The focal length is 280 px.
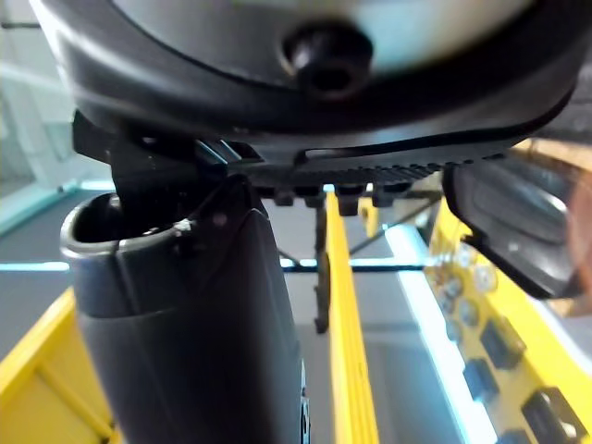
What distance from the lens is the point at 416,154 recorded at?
0.06m

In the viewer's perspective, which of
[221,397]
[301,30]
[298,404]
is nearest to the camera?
[301,30]

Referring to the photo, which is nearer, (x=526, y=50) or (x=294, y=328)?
(x=526, y=50)

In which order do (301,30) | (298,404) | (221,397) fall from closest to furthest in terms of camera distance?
1. (301,30)
2. (221,397)
3. (298,404)

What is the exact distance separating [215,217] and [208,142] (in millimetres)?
17

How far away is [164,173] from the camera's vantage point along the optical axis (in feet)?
0.21

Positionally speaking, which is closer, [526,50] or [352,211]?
[526,50]

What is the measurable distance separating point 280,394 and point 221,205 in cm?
5.7

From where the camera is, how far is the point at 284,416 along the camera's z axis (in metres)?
0.08

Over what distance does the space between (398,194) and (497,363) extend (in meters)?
0.98

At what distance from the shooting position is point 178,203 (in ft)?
0.22

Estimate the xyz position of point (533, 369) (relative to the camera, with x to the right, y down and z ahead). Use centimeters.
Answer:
(57.1, 35.2, 67.5)

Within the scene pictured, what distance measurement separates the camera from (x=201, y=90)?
51mm

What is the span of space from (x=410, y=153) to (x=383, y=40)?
0.03 m

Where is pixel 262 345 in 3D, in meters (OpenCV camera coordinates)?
(-0.010, 0.031, 0.073)

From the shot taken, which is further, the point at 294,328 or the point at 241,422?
the point at 294,328

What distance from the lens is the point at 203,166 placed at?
6.7cm

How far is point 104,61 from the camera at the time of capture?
4.9 centimetres

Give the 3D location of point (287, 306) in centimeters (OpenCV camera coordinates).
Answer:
(-0.5, 2.6, 9.2)

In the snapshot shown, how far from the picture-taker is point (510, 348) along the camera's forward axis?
0.75 m

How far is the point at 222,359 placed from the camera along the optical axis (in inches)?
2.51

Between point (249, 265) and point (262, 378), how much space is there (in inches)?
1.21

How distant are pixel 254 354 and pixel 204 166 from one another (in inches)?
1.90
